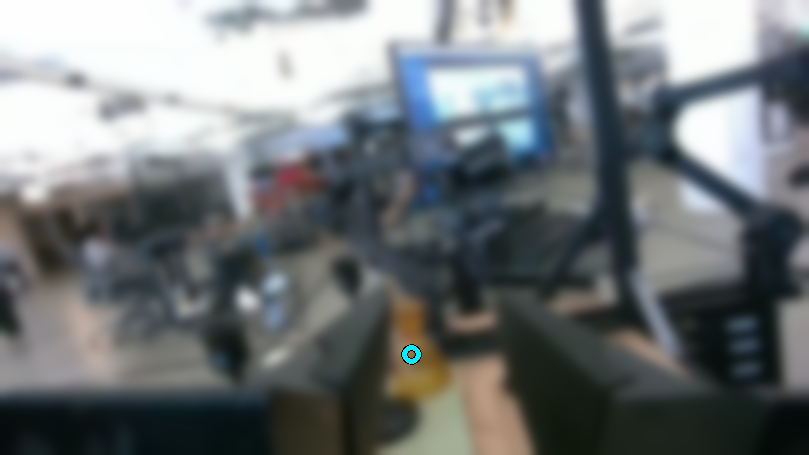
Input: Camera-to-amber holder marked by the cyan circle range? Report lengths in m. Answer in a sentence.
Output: The amber holder marked by the cyan circle sits 0.444 metres from the camera.
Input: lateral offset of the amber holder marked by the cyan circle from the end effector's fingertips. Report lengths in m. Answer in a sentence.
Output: The off-center distance of the amber holder marked by the cyan circle from the gripper centerline is 0.008 metres to the left.
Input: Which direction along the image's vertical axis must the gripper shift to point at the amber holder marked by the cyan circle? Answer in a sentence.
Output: From the wrist cam's viewpoint, getting the tool on the amber holder marked by the cyan circle means going down.
